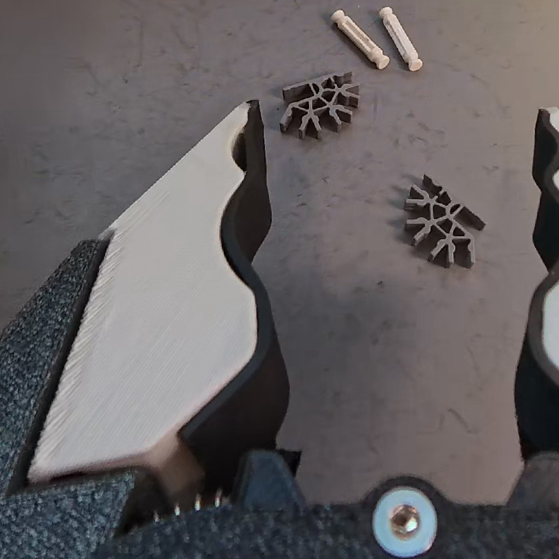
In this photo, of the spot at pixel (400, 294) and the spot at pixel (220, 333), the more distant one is the spot at pixel (400, 294).
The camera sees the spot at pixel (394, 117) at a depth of 20.6 cm.
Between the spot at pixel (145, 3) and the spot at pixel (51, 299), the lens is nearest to the spot at pixel (51, 299).
